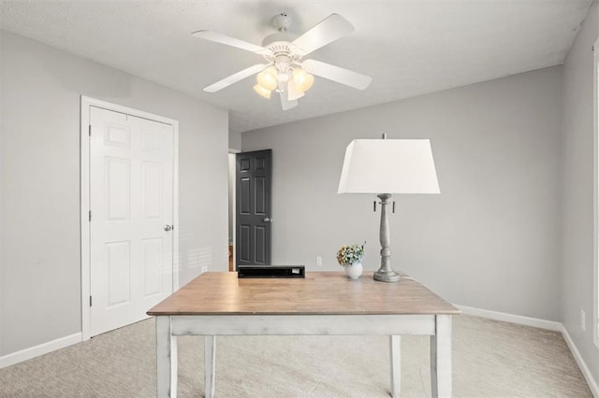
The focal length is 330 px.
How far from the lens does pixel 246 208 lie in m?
5.42

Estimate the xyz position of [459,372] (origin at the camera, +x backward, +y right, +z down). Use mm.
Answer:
(-2227, 1063, 1157)

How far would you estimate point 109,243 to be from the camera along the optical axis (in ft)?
9.95

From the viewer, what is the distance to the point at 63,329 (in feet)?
8.80

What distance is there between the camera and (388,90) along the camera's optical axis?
360 cm

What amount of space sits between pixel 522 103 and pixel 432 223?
1445mm

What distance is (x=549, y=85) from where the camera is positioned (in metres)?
3.03

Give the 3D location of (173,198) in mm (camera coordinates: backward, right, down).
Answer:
(-3631, -1368, -5)

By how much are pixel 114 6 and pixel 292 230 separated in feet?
11.3

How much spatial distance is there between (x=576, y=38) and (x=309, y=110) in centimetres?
269

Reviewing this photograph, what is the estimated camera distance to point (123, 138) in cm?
316

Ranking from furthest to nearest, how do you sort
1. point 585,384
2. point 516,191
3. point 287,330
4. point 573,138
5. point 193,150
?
point 193,150, point 516,191, point 573,138, point 585,384, point 287,330

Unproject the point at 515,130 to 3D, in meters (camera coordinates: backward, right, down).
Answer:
(-3.21, 2.07, -0.66)

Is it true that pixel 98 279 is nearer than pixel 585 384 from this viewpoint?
No

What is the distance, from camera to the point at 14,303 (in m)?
2.40

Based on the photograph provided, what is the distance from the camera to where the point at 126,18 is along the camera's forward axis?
87.5 inches

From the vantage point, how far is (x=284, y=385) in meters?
2.07

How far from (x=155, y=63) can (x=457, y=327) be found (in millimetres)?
3593

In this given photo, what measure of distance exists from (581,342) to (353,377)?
5.26ft

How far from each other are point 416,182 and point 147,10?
6.49 feet

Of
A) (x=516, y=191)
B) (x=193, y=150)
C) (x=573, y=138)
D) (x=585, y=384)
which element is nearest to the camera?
(x=585, y=384)

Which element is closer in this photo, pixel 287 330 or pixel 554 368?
pixel 287 330
